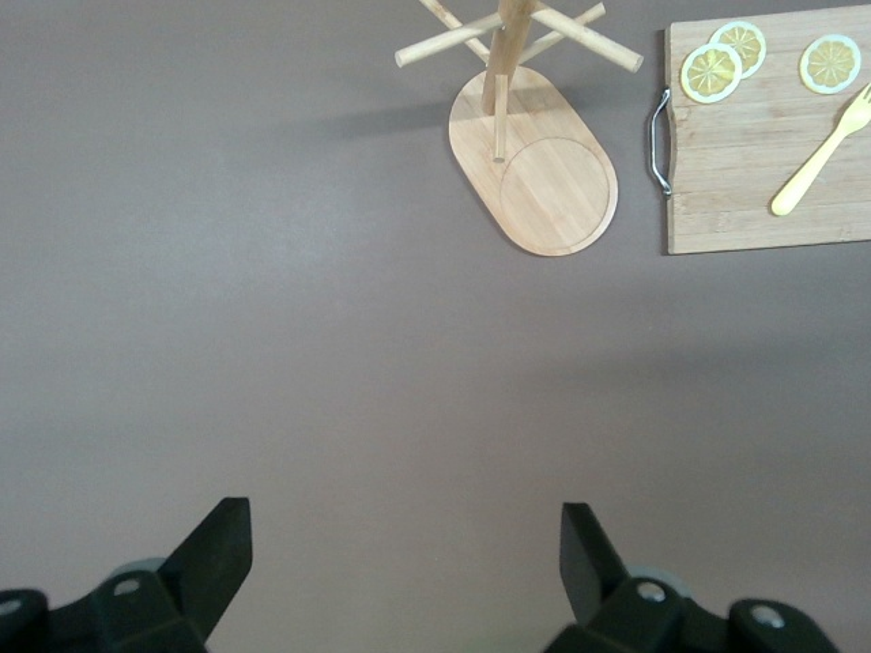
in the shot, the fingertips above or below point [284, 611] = above
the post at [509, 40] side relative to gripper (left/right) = right
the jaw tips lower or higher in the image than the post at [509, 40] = lower
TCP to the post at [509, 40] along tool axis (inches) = 8.9
